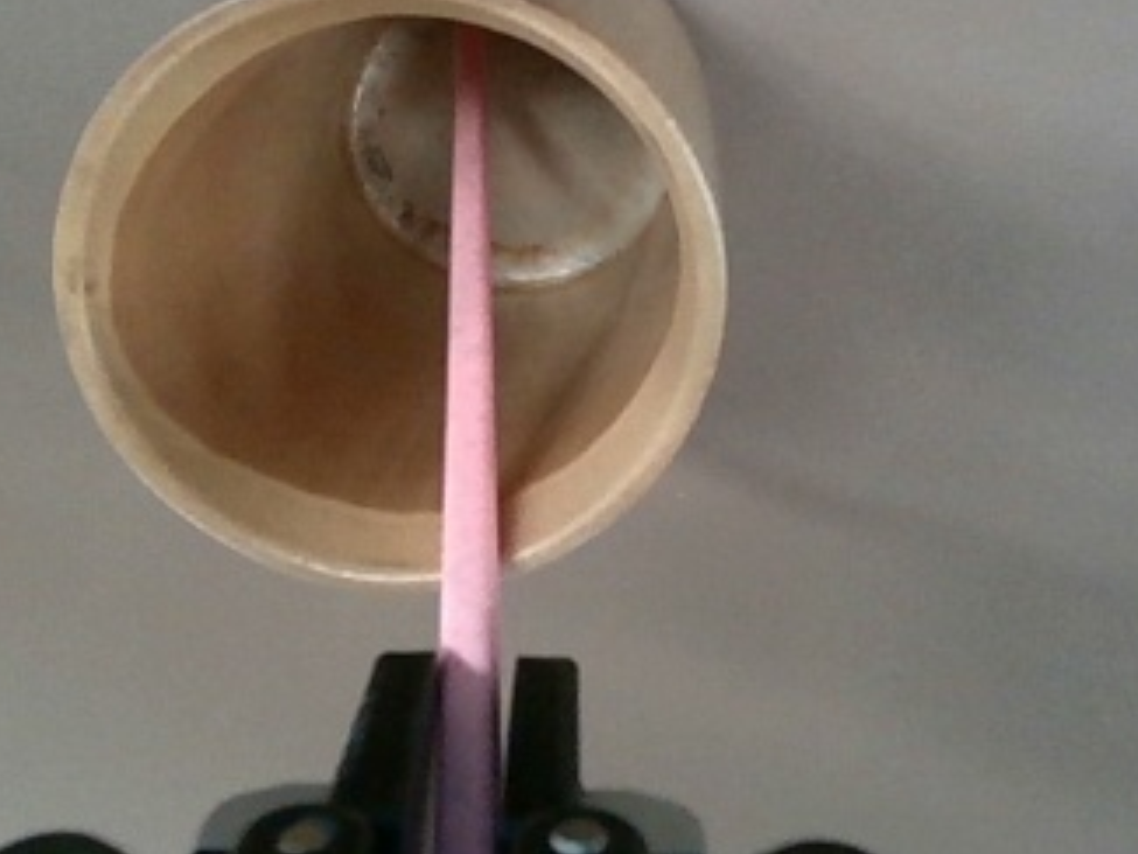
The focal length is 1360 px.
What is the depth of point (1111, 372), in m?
0.295
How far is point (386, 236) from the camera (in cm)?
27.8
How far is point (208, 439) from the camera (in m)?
0.186
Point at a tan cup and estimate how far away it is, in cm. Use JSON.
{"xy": [253, 225], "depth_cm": 22.4}
